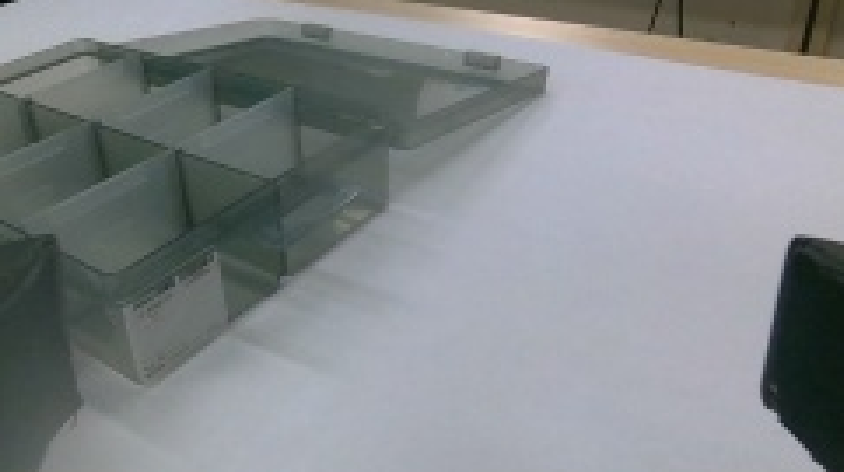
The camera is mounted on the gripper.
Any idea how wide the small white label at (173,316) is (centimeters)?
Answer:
3.4cm
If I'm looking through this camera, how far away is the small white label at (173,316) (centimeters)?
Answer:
22.0cm
